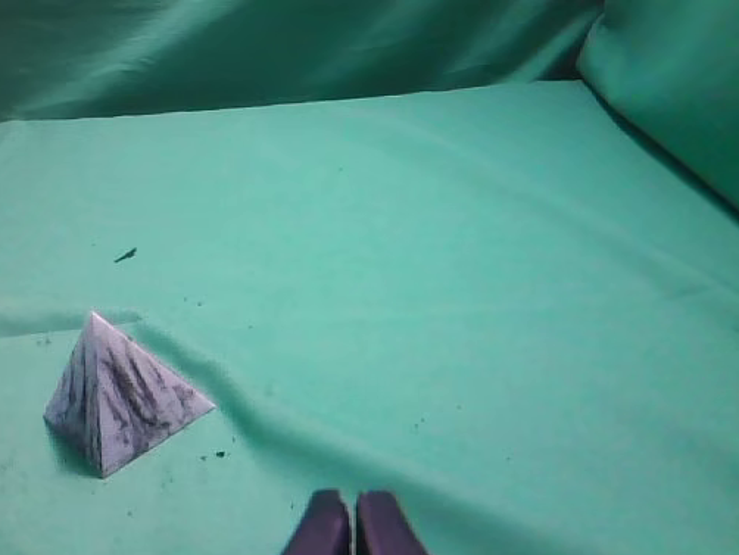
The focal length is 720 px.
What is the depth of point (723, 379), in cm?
32.8
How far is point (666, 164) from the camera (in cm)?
49.5
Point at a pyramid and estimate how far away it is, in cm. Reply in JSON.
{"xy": [121, 395], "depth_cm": 31.8}
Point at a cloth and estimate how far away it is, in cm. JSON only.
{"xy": [321, 443], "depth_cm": 31.9}
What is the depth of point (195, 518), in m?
0.291
